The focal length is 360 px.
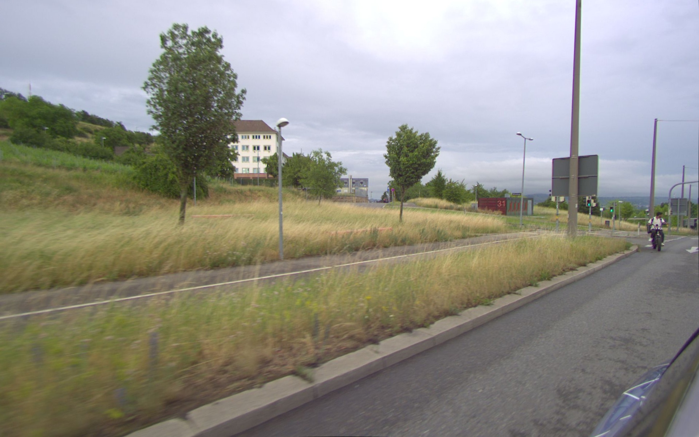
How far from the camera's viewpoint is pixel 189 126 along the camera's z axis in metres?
12.2

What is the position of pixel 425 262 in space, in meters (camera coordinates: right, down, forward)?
(1.85, 1.07, 8.31)

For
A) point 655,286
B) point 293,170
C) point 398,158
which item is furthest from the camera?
point 293,170

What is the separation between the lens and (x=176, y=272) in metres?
8.73

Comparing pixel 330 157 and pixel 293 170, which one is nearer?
pixel 330 157

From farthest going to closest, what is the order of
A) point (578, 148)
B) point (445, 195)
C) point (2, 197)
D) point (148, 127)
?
point (445, 195) > point (2, 197) > point (578, 148) > point (148, 127)

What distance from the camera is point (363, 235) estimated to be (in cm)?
1338

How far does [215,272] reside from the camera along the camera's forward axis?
8949mm

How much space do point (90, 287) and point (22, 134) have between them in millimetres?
98759

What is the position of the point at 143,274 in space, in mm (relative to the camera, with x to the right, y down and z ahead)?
(-4682, 1339, 8425)

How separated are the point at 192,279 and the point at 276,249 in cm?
352

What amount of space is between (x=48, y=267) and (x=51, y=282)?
0.46 metres

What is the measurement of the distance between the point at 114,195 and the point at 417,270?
3097cm

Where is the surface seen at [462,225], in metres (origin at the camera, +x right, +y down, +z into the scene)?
(7.23, 0.64, 22.30)

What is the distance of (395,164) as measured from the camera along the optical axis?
2123 centimetres

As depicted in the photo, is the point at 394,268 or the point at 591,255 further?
the point at 591,255

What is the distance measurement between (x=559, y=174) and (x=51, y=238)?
2002 centimetres

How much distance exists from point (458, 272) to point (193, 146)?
9961mm

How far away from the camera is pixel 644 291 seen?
7064 mm

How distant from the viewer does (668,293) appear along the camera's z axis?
273 inches

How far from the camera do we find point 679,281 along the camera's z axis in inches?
325

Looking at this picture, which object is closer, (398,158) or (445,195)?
(398,158)

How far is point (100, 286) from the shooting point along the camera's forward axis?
7354 mm
